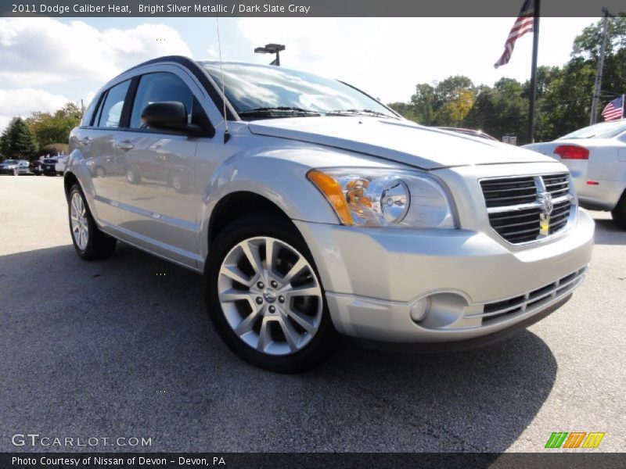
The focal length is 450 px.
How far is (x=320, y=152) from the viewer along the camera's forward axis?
213 cm

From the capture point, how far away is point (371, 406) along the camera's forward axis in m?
2.04

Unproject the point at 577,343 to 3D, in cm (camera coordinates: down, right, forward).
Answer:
(64, 154, 264)

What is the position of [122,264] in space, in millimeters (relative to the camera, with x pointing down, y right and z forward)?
(300, -1899, 4492)

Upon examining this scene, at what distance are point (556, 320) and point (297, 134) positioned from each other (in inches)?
83.0

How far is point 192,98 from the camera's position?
2.93 metres

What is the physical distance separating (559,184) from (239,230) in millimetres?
1770

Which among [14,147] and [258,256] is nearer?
[258,256]

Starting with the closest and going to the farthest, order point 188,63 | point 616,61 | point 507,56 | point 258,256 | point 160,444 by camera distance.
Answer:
point 160,444, point 258,256, point 188,63, point 507,56, point 616,61

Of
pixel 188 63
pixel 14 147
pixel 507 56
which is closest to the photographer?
pixel 188 63

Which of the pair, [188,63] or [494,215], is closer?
[494,215]

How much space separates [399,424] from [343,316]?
0.51 m

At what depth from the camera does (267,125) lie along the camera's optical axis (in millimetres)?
2463

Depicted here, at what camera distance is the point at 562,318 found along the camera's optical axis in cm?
302

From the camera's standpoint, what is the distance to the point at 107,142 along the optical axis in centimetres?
381

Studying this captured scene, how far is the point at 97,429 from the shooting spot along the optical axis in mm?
1879

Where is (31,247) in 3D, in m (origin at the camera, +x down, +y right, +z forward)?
(0.16, -3.40, 5.45)

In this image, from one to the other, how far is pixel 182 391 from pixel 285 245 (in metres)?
0.86

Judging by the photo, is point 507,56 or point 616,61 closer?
point 507,56

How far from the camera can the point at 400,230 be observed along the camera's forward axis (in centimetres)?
185

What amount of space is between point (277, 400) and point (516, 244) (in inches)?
50.8

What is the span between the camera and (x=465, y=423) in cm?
191

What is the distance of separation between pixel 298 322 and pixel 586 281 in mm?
2919
